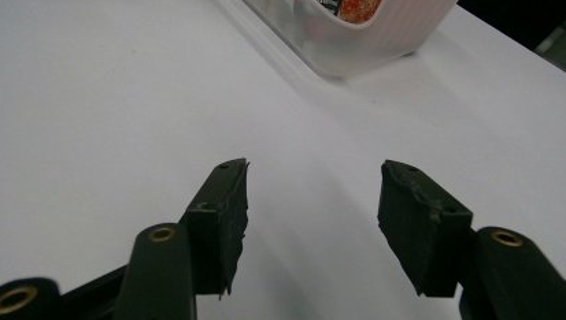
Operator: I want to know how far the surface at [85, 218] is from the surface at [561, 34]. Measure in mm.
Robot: approx 1719 mm
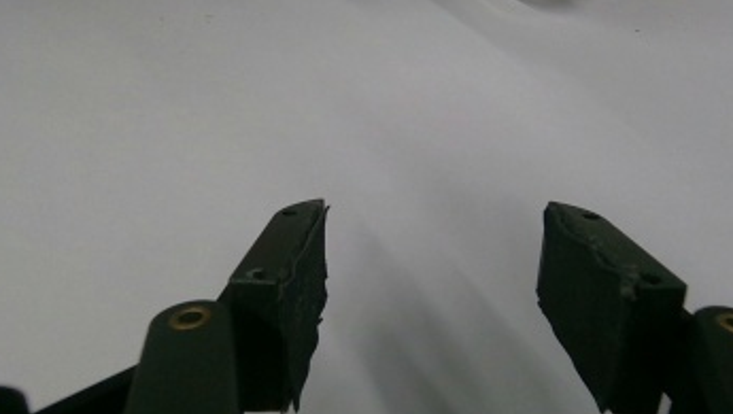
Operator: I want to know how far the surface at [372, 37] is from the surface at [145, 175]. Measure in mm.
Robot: approx 101 mm
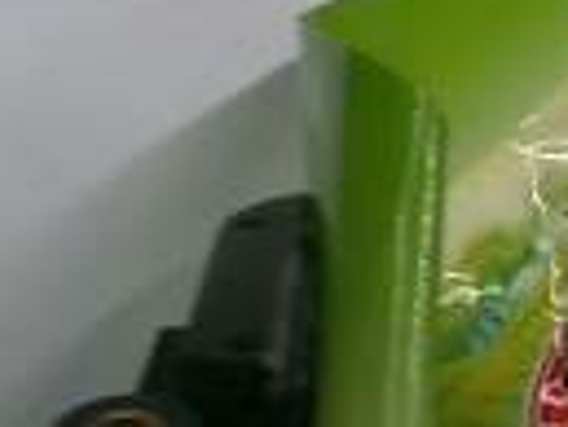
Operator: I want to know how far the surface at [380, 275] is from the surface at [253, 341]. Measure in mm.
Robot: approx 15 mm
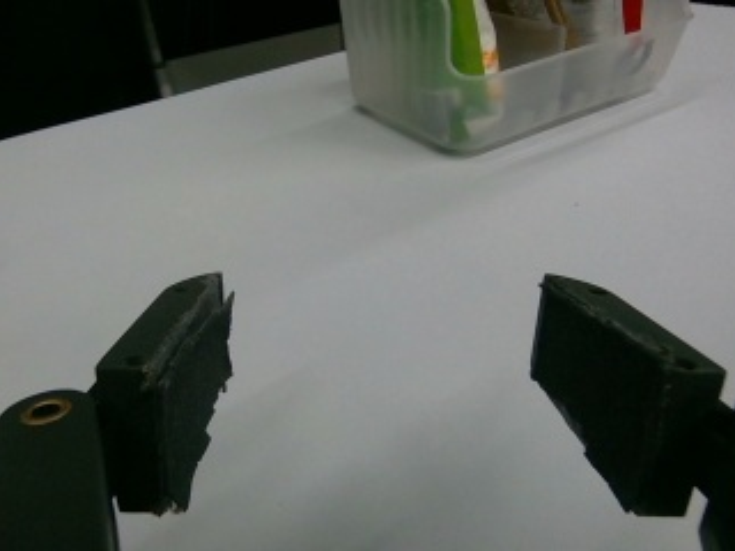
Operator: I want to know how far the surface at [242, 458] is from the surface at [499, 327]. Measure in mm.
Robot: approx 109 mm
